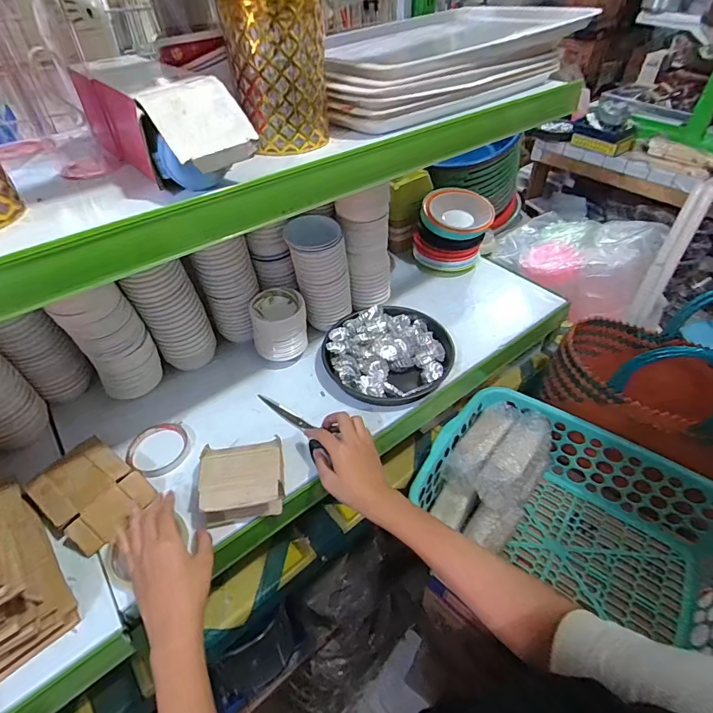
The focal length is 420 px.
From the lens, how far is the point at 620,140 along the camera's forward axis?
6.308 ft

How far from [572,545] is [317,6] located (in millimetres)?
831

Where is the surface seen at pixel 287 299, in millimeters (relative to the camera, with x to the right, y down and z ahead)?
(-117, -96, 716)

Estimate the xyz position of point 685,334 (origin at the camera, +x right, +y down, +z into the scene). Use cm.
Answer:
(163.0, -11.0, 209.6)

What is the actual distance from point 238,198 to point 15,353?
1.371ft

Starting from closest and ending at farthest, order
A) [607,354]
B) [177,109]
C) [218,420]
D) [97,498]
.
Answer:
[177,109] < [97,498] < [218,420] < [607,354]

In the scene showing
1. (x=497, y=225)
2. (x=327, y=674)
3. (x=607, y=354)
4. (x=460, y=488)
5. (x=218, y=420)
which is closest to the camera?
(x=218, y=420)

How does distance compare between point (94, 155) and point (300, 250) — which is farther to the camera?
point (300, 250)

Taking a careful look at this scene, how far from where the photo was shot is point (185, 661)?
39.4 cm

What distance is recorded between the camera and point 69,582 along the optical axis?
48.7 cm

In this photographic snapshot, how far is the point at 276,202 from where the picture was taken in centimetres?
42.9

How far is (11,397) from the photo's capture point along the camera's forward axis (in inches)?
22.80

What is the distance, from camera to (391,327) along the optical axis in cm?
74.3

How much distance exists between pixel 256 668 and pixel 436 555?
0.54m

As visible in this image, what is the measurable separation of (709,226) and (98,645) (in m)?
2.21

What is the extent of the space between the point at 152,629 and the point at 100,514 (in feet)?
0.57

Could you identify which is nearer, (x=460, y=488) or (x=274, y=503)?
(x=274, y=503)

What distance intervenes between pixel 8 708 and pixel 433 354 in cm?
65.9

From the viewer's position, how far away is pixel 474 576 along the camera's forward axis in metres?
0.46

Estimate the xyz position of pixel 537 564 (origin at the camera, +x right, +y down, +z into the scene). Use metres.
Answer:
(0.299, 0.342, 0.699)

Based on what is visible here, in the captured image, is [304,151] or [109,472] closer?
[304,151]

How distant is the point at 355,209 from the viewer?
68.1 cm

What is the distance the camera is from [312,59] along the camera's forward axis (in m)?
0.42
